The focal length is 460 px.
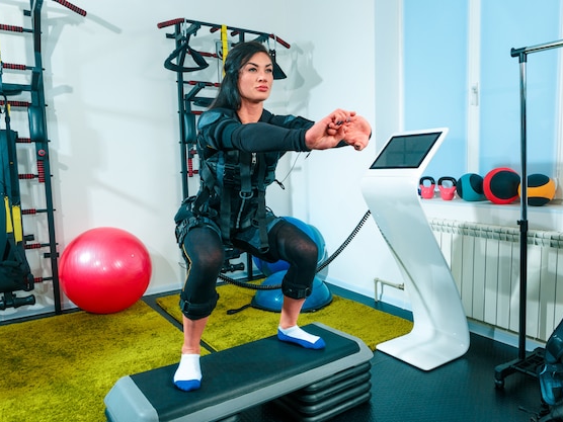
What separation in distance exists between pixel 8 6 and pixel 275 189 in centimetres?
258

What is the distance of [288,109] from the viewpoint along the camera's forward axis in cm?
458

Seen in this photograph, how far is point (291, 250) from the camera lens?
6.41 feet

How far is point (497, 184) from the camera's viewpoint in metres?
2.61

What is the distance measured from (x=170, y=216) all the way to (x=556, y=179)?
9.67ft

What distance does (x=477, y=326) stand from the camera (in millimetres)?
2901

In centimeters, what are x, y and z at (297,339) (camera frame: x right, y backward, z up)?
(7, -211, -59)

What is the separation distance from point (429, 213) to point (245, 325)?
57.4 inches

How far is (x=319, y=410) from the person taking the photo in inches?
76.7

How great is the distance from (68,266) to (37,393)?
105cm

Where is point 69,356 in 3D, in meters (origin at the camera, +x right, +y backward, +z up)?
(-1.25, -2.72, -0.86)

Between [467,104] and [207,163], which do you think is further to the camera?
[467,104]

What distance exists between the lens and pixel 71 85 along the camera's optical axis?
3.54m

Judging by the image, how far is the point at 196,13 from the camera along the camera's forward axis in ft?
13.2

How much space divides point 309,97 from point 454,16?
1480mm

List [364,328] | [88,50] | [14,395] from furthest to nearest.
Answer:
1. [88,50]
2. [364,328]
3. [14,395]

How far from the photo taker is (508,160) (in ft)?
9.49

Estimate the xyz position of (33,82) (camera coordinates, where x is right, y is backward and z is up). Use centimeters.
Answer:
(-170, -317, 88)

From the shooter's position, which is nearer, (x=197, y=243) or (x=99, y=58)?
(x=197, y=243)

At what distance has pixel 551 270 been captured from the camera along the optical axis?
233 cm

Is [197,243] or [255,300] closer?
[197,243]

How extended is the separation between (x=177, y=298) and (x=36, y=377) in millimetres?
1411

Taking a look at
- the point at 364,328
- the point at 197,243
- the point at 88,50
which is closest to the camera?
the point at 197,243
